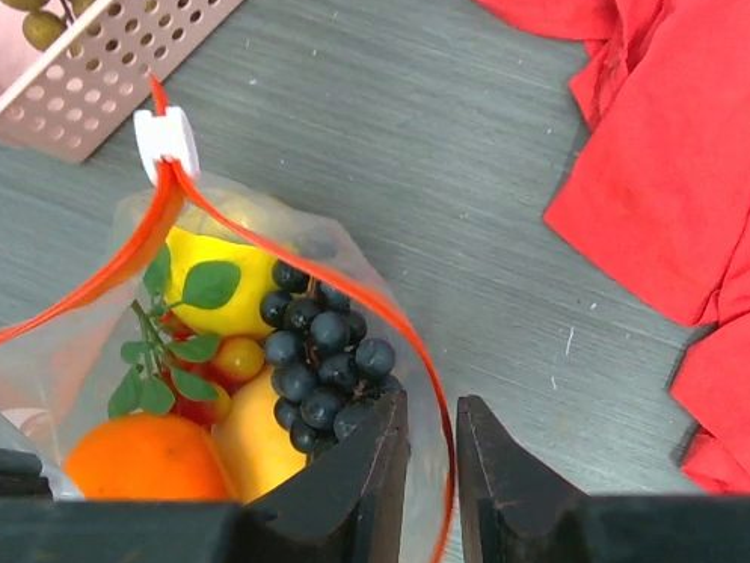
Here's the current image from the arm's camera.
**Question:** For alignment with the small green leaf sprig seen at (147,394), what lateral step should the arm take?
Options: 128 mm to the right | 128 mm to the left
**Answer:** 128 mm to the left

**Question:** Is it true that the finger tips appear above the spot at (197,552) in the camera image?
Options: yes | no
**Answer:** yes

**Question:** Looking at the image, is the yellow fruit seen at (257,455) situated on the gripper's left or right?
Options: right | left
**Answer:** left

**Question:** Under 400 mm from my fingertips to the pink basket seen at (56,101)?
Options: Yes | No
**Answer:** Yes

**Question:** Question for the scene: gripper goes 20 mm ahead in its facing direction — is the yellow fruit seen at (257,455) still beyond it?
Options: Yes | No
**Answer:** Yes

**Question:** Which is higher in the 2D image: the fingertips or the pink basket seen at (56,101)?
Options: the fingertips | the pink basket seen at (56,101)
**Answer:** the pink basket seen at (56,101)

